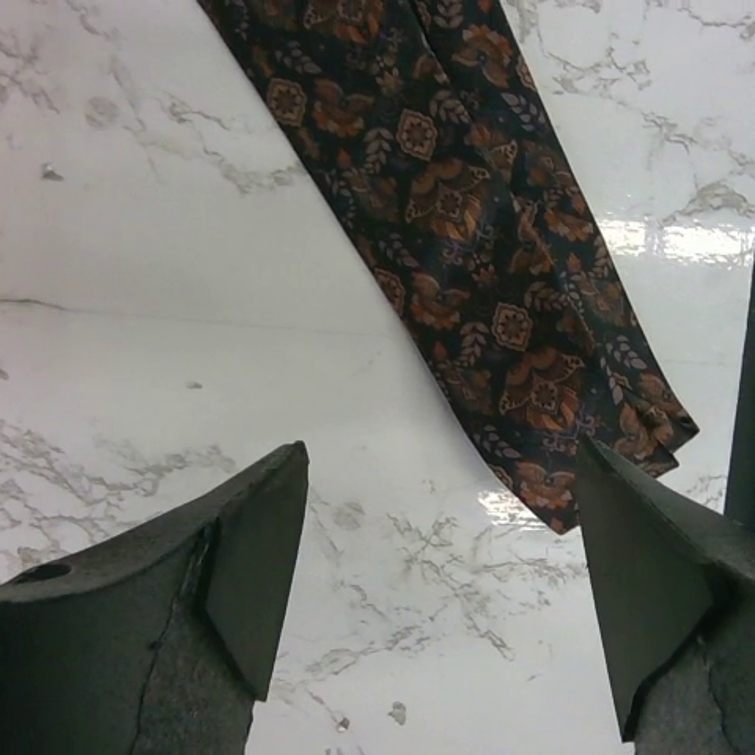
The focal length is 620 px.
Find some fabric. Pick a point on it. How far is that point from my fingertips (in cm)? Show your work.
Where the fingertips would meet: pixel (439, 457), depth ≈ 14.9 cm
Fabric: pixel (403, 101), depth ≈ 24.6 cm
Forward = object depth − fingertip depth = 24.6 − 14.9 = 9.7 cm
Right of the fingertips ≈ -1.6 cm
Down from the fingertips ≈ -13.0 cm
Total distance = √(forward² + right² + down²) = √(9.7² + (-1.6)² + (-13.0)²) = 16.3 cm
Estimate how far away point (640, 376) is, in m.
0.264
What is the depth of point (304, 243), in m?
0.257
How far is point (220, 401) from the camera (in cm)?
25.9
